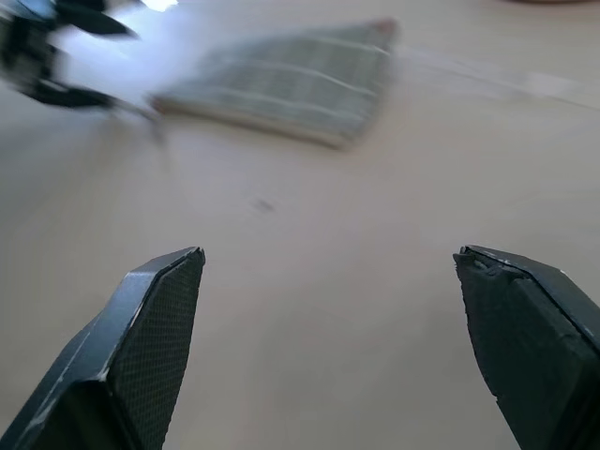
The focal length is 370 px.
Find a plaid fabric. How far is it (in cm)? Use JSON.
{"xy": [311, 83], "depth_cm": 31.5}
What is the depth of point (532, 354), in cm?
6.6
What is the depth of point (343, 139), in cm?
27.4
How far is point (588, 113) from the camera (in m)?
0.251
